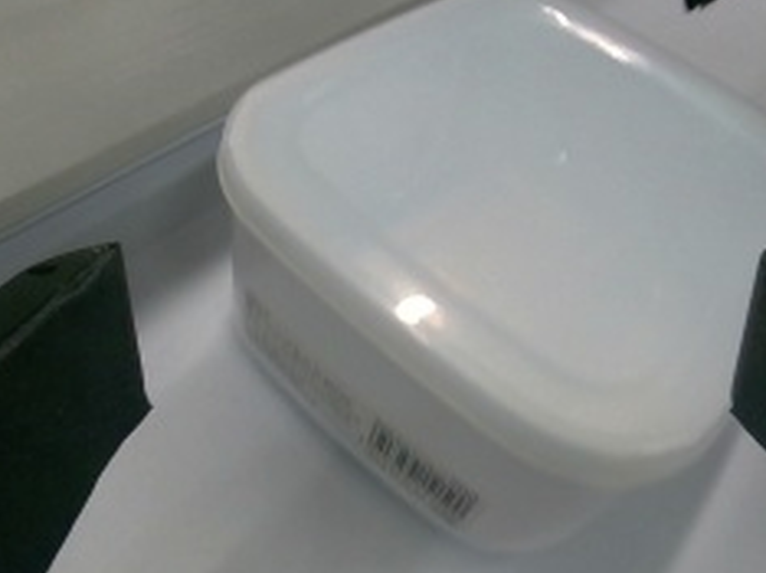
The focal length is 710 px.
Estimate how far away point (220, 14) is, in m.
0.246
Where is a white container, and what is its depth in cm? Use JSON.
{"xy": [499, 322], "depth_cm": 12.3}
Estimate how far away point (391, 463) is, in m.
0.156
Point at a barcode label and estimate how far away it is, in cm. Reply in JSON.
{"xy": [433, 486], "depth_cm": 14.8}
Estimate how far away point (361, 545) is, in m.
0.159
